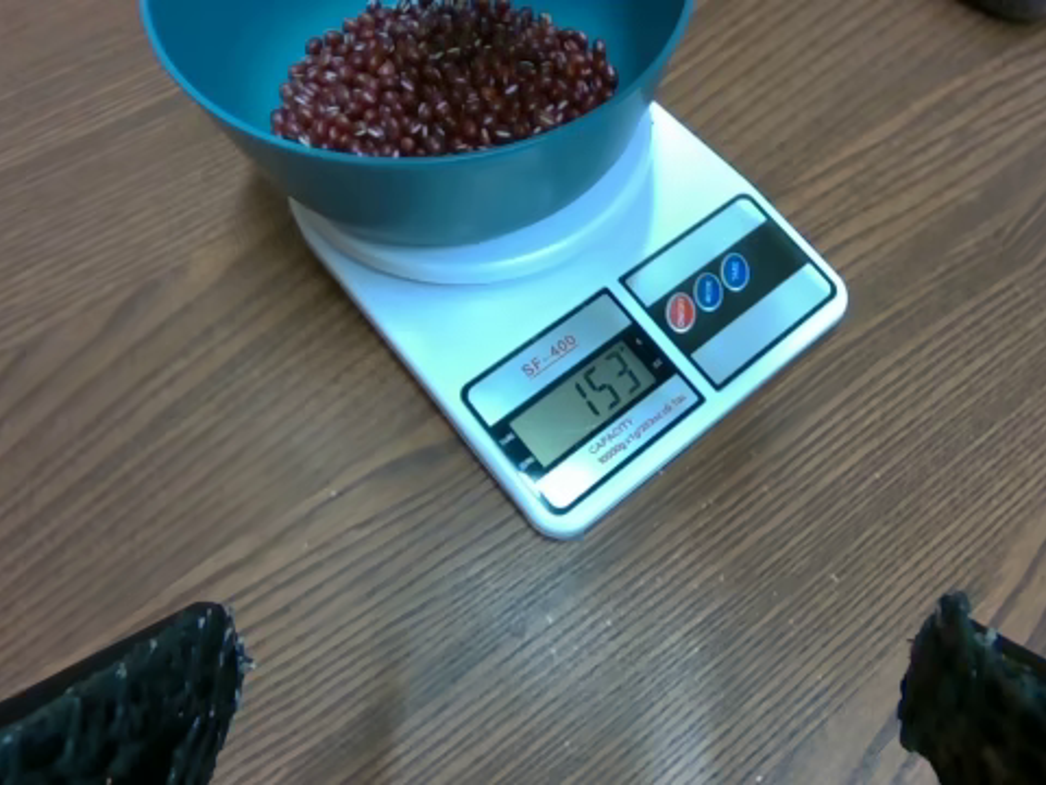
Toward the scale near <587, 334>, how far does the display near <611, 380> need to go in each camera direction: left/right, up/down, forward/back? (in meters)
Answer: 0.008 to the left, then 0.016 up, then 0.005 forward
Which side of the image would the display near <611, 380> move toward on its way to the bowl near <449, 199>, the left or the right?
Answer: left
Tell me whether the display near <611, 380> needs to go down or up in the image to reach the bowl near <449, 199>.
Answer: up
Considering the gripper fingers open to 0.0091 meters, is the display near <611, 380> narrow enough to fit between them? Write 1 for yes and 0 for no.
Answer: 0
